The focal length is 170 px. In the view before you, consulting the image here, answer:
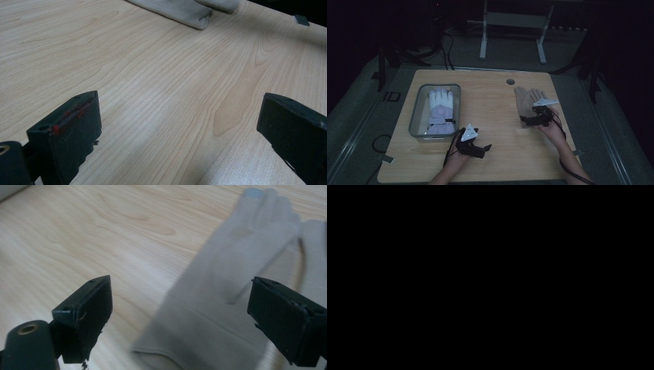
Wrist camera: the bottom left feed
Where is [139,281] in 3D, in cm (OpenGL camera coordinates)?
(-2.3, -0.4, -16.7)

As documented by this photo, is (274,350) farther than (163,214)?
No

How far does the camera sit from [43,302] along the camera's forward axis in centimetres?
16.1

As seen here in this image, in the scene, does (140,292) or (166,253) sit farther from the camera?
(166,253)

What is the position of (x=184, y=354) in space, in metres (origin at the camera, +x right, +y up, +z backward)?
(0.016, -0.057, -0.125)

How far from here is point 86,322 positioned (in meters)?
0.070

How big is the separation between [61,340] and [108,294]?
0.034 m

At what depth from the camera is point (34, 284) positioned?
0.567 feet

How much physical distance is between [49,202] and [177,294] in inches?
9.22

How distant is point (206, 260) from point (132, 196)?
0.483 feet

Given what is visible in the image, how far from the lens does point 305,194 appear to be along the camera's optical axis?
0.219 metres

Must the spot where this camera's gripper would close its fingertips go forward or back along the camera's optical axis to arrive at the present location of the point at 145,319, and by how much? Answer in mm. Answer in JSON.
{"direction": "forward", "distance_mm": 35}

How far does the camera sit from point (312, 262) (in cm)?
15.5

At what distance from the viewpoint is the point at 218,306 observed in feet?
0.488

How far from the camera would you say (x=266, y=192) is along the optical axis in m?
0.226

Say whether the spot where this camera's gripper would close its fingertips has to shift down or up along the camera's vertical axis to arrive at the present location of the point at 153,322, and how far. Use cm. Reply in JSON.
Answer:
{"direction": "down", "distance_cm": 3.0}

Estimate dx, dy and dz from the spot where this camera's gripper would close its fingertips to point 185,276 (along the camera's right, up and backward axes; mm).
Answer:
(14, 10, -54)

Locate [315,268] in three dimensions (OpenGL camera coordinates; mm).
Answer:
(138, 8, -150)

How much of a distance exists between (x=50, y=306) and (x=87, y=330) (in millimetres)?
117

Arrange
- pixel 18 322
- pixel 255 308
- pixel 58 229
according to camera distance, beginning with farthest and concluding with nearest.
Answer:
pixel 58 229, pixel 18 322, pixel 255 308

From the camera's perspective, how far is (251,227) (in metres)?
0.195

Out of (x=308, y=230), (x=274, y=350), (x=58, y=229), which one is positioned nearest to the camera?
(x=274, y=350)

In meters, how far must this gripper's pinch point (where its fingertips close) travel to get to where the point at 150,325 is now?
0.050

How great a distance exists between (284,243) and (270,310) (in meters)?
0.142

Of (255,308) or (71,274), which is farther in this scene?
(71,274)

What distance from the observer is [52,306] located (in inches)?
6.26
